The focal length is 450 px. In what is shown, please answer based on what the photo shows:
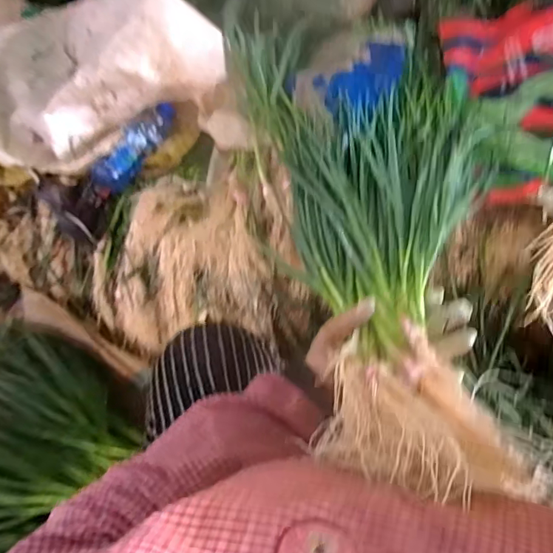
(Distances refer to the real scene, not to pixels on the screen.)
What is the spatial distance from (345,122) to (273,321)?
1.210ft

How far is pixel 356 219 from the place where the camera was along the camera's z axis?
0.56 metres

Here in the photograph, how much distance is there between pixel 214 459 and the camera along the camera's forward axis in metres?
0.39

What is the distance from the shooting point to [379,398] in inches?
13.54

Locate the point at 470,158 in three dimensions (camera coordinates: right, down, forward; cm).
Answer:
(28.4, -17.2, 62.8)

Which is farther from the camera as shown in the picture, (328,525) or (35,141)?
(35,141)

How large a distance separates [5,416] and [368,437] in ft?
2.84

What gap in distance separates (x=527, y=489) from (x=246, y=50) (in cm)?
91.0

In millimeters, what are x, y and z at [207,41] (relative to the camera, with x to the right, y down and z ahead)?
(-128, -448, 853)

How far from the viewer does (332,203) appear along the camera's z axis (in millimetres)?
627

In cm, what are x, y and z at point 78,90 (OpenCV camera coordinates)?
(-35.9, -34.4, 84.9)

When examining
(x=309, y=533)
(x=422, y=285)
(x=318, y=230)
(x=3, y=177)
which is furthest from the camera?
(x=3, y=177)

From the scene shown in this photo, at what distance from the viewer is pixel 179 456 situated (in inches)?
15.19

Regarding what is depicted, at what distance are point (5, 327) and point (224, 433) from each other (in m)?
1.02

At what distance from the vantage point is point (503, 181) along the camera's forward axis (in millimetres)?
614

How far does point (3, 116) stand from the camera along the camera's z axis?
1.06 m

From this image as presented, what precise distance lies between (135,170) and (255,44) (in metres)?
0.35

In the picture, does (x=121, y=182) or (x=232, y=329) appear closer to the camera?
(x=232, y=329)

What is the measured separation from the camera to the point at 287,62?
34.96 inches

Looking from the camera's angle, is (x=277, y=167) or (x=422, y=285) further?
(x=277, y=167)

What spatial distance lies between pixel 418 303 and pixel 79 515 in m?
0.32

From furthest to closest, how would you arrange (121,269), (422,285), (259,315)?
(121,269), (259,315), (422,285)

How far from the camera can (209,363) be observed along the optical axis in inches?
20.09
